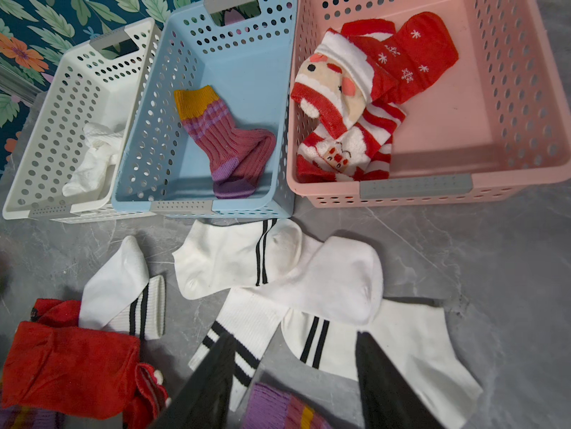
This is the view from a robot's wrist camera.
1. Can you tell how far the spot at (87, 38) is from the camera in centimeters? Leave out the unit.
48.1
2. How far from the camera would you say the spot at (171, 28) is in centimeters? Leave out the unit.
35.5
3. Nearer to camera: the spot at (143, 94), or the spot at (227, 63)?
spot at (143, 94)
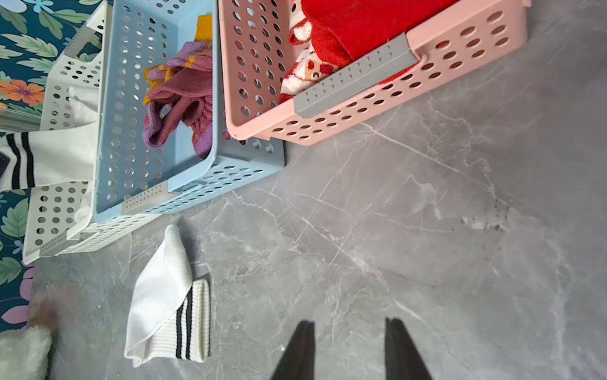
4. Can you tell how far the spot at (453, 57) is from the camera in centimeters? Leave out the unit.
18.8
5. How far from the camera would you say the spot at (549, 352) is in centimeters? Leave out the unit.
17.2
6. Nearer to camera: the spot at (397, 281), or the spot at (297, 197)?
spot at (397, 281)
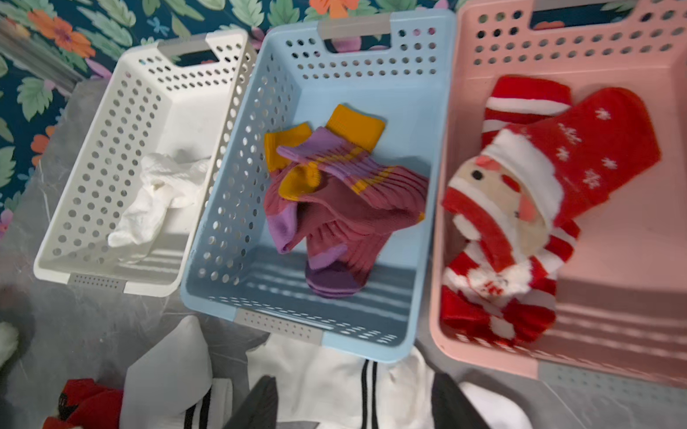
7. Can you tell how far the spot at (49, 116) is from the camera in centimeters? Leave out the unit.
59.9
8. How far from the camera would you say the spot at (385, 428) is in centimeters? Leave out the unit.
24.9
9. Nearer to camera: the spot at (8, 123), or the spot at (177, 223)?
spot at (177, 223)
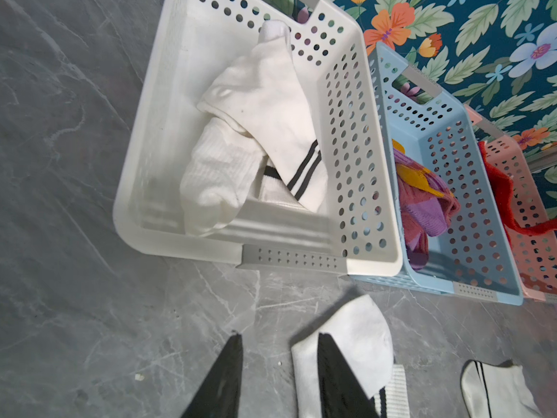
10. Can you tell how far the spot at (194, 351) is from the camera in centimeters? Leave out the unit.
18.4
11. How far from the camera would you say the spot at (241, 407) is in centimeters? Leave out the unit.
6.1
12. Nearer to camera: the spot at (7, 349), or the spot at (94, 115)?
spot at (7, 349)
